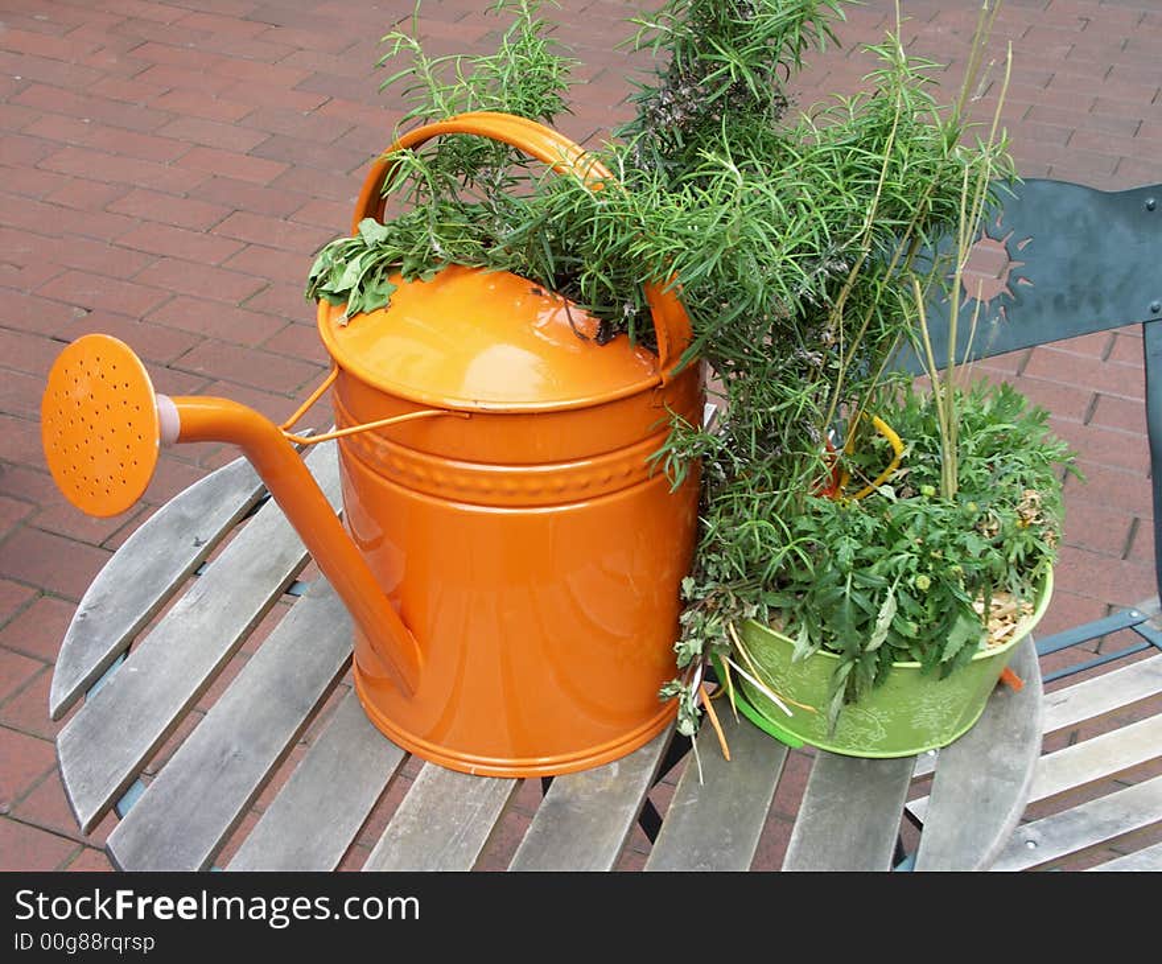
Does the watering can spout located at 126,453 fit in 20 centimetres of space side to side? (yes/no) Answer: yes
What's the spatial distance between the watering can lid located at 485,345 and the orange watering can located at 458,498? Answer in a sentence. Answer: Between the watering can lid located at 485,345 and the orange watering can located at 458,498, the distance is 9.1 centimetres.
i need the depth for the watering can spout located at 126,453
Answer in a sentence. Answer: Looking through the camera, the watering can spout located at 126,453 is about 101.6 centimetres away.
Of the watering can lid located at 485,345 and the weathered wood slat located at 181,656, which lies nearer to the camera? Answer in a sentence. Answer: In this photo, of the watering can lid located at 485,345 and the weathered wood slat located at 181,656, the one closer to the camera is the watering can lid.
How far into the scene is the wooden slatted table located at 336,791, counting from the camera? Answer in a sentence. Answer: The wooden slatted table located at 336,791 sits 122.0 centimetres from the camera.
